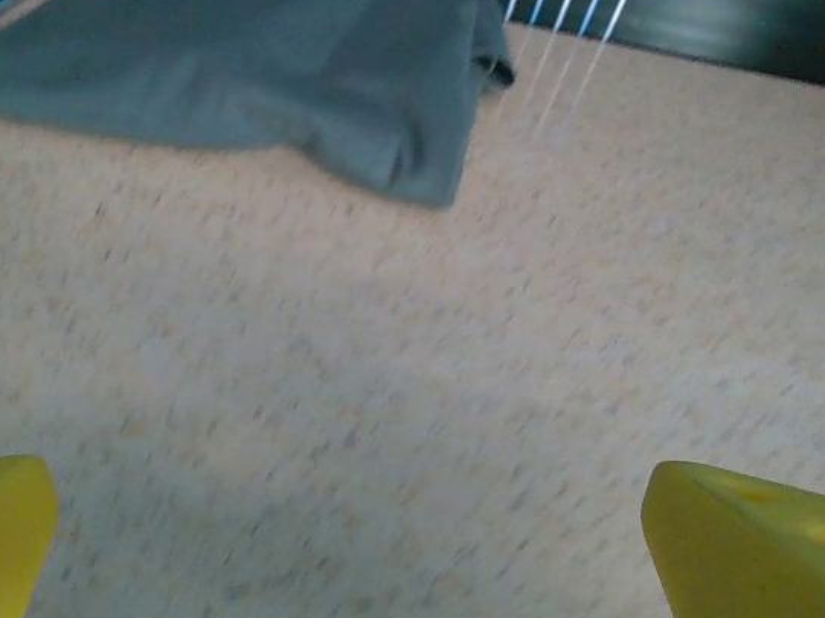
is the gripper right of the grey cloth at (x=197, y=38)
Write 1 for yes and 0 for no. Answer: 1
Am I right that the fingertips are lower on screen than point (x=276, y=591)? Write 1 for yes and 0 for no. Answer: 0
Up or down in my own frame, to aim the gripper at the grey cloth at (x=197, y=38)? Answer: Up
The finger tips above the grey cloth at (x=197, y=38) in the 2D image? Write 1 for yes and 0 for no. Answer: 0
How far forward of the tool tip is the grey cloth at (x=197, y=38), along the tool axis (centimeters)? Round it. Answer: Roughly 24 cm
